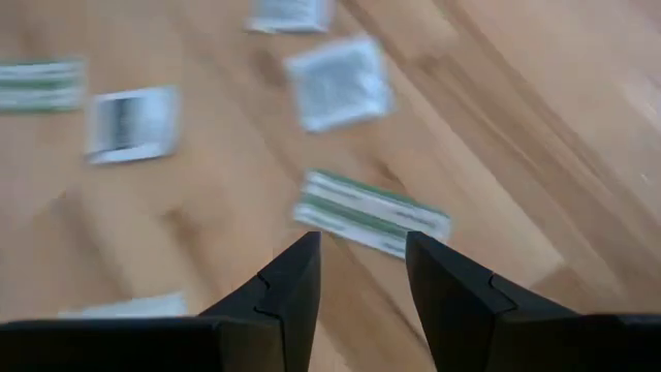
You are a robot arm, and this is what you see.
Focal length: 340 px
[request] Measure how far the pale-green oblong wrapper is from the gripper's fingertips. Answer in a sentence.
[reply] Distance from the claw tips to the pale-green oblong wrapper is estimated at 9.8 cm.
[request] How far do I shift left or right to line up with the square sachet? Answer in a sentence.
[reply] The TCP must translate sideways to align with the square sachet, by 0.9 cm left.
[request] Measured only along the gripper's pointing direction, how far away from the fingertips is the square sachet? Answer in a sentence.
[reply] The approach depth from the fingertips to the square sachet is about 13.1 cm.
